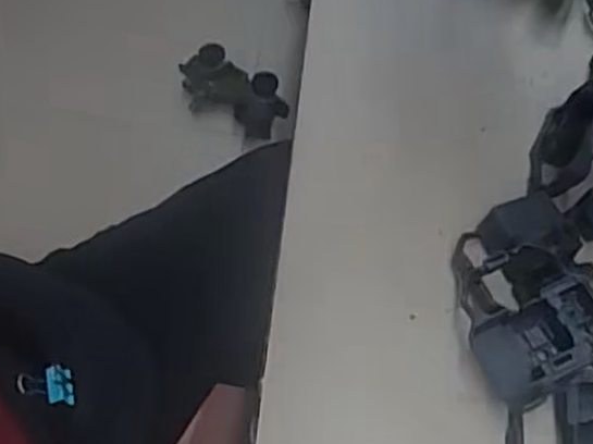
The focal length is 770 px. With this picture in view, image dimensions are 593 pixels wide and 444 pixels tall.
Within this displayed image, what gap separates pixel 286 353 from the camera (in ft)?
1.35

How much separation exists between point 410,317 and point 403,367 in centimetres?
2.9

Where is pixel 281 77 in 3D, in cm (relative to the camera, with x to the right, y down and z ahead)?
(-2.5, -23.7, 128.8)

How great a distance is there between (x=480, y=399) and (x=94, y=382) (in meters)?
0.20

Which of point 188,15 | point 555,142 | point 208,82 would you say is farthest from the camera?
point 208,82

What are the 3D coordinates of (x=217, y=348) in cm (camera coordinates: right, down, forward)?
(-7.7, 12.3, 74.4)

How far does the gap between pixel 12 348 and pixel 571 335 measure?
282 millimetres

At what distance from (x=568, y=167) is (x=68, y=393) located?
0.29 meters

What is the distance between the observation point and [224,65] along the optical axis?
1.30 m

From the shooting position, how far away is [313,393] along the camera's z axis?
400 millimetres

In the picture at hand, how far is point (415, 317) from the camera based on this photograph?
0.42 m

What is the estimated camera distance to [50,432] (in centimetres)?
37.8

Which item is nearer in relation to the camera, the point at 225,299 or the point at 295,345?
the point at 295,345

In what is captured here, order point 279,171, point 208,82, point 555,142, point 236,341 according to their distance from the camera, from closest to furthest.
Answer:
1. point 555,142
2. point 279,171
3. point 236,341
4. point 208,82

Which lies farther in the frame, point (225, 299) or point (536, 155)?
point (225, 299)

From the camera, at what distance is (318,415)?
0.39 m

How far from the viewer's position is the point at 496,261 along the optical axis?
40.7 centimetres

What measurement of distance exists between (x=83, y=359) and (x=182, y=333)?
33.3cm

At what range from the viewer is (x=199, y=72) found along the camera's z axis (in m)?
1.30

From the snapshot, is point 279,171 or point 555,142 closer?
point 555,142

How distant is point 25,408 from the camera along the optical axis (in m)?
0.38

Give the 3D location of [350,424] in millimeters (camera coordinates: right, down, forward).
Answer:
(28, 104, 391)

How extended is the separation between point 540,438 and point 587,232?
0.13m
